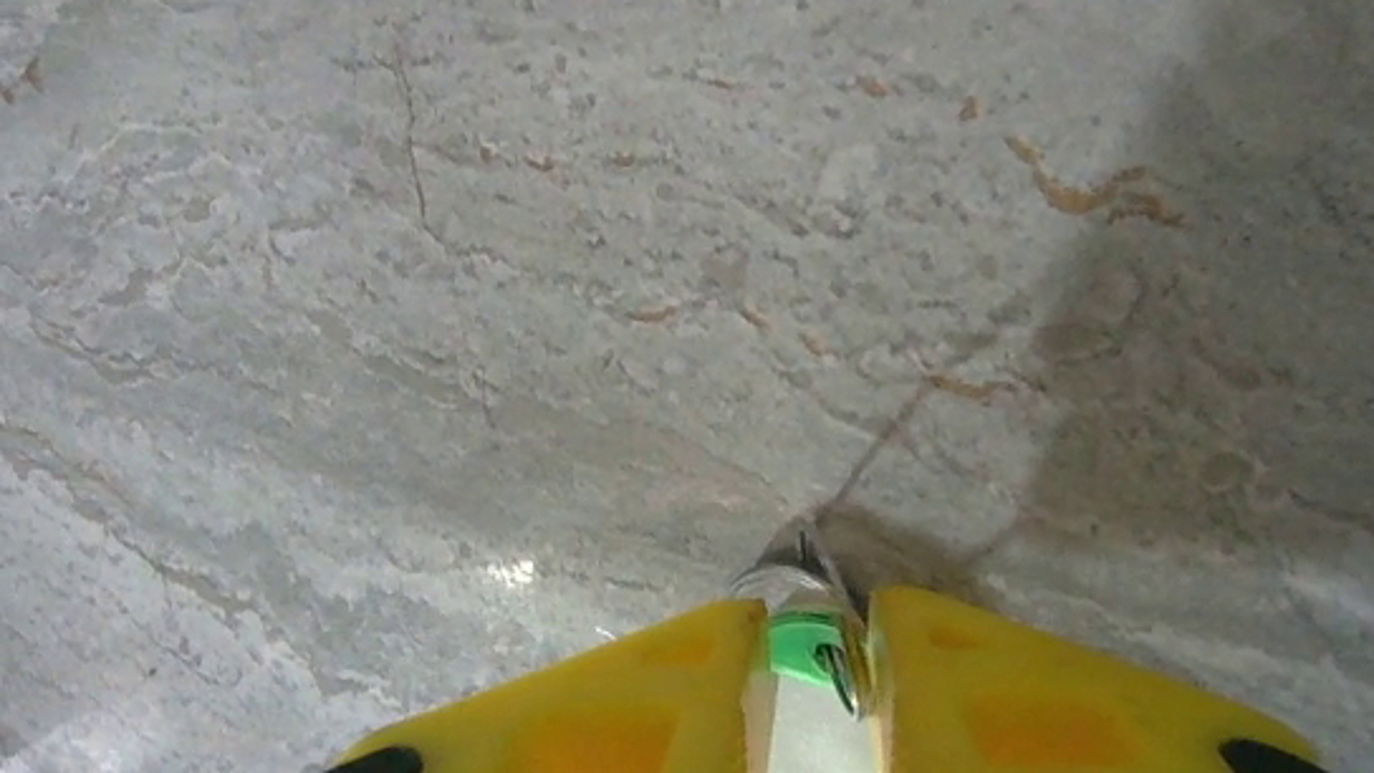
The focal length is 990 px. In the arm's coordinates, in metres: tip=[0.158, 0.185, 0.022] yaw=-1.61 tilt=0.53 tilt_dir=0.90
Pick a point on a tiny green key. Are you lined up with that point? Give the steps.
Tiny green key: pixel (806, 645)
Where the gripper would land: (857, 601)
Gap right in the image ≈ -0.005 m
Gap up in the image ≈ -0.005 m
Image right, in the arm's axes = (cos(yaw), sin(yaw)) = (cos(-1.61), sin(-1.61)) = (-0.039, -0.999)
Image up, in the arm's axes = (-sin(yaw), cos(yaw)) = (0.999, -0.039)
Move = gap right · image right + gap up · image up = -0.005 · (-0.039, -0.999) + (-0.005) · (0.999, -0.039) = (-0.005, 0.005) m
Target = tip + move = (0.158, 0.185) + (-0.005, 0.005) = (0.153, 0.190) m
Length of the move = √((-0.005)² + 0.005²) = 0.007 m
Lined up (within 0.02 m)? 0.007 < 0.02, so yes
